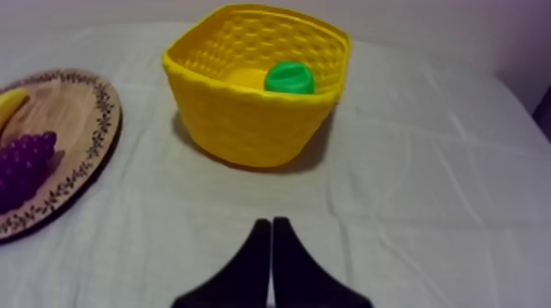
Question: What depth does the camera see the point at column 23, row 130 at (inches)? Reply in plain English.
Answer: The point at column 23, row 130 lies at roughly 12.5 in from the camera.

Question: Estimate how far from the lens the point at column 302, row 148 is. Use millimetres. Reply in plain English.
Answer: Measured from the camera, the point at column 302, row 148 is 373 mm away.

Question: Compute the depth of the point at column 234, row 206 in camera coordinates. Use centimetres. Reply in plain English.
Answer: The point at column 234, row 206 has a depth from the camera of 30.2 cm.

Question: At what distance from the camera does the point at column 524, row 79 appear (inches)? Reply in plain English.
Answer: Seen from the camera, the point at column 524, row 79 lies at a depth of 27.1 in.

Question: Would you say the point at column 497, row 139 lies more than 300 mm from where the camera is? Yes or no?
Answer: Yes.

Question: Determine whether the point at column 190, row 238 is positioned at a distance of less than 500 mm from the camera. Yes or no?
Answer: Yes.

